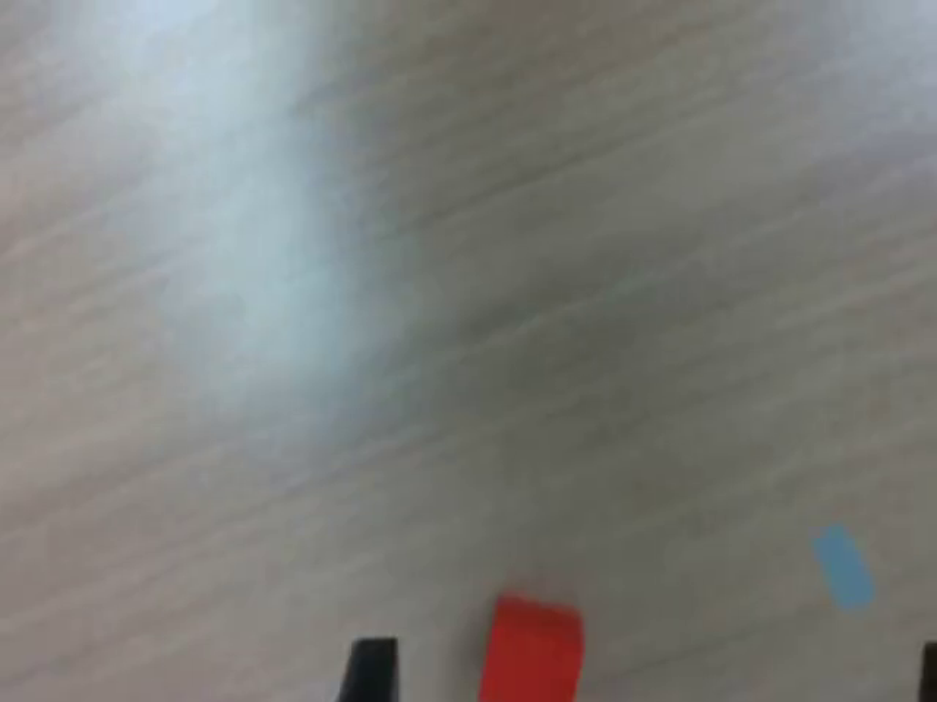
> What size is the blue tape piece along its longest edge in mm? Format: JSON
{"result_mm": 23}
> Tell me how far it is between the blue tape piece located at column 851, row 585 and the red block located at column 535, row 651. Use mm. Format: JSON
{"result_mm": 95}
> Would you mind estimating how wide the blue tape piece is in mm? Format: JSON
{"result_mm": 11}
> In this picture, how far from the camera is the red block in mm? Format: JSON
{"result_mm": 244}
